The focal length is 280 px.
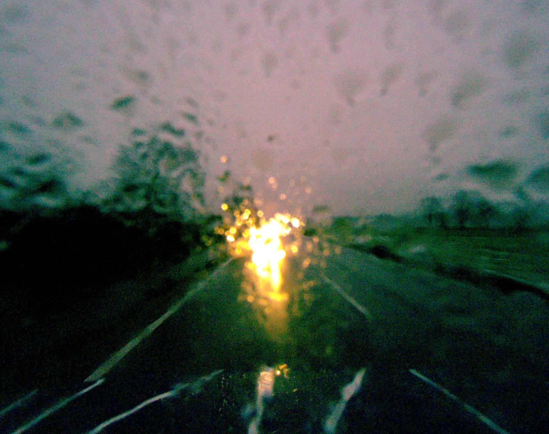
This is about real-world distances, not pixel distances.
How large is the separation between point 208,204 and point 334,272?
18581 millimetres

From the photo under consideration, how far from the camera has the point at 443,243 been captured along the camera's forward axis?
3368 cm

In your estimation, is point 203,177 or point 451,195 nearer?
point 451,195

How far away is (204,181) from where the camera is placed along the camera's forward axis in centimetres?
2457

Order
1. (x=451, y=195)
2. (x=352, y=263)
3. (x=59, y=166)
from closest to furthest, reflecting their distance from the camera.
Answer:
(x=451, y=195), (x=59, y=166), (x=352, y=263)

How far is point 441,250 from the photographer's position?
26.2m

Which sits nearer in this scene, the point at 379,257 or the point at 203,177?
the point at 379,257

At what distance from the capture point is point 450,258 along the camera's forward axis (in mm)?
20185

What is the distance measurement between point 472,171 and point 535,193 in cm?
39

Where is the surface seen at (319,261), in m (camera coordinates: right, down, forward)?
(1.91, 1.97, 12.32)

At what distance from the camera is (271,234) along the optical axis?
30.0 m

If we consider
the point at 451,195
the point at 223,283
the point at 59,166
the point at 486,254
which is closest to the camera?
the point at 451,195

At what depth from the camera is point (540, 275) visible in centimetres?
1371

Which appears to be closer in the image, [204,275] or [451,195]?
[451,195]

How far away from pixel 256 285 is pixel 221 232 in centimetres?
2908

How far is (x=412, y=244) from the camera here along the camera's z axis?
109 feet

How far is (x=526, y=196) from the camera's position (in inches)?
76.9

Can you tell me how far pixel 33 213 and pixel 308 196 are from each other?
1138 inches

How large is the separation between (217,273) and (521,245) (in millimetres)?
35729

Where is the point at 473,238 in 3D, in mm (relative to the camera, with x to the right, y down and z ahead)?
(31617, 3488, 45447)

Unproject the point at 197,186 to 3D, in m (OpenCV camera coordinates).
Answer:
(-7.14, -2.75, 25.43)

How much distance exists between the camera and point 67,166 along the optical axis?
9.22 m

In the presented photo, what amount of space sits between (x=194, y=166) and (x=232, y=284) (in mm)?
18104
